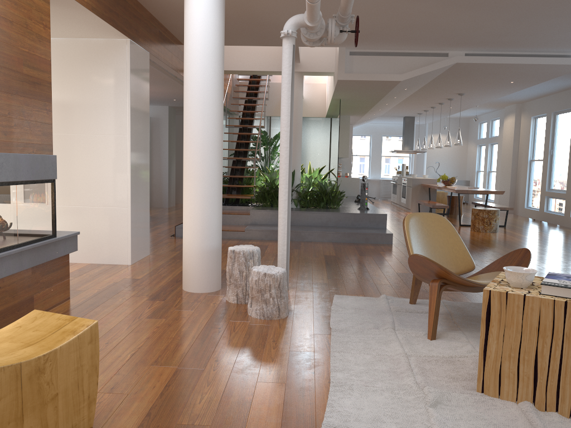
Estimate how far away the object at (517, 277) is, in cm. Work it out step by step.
Opposite edges: (503, 268), (536, 273)
Real size ≈ 16.3 cm
Apparent size = √((536 − 503)² + (273 − 268)²) = 33 px
Focal length ≈ 490 px
Depth = focal length × real size ÷ apparent size = 490 × 16.3 ÷ 33 = 242.0 cm
